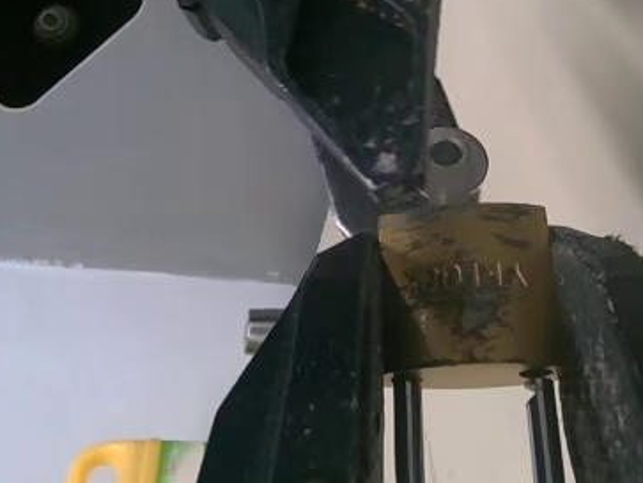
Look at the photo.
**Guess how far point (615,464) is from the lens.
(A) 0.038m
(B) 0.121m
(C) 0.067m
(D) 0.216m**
C

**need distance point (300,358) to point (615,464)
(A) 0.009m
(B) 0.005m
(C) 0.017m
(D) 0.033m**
D

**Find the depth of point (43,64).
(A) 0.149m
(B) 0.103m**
A

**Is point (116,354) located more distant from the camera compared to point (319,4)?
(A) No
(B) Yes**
B

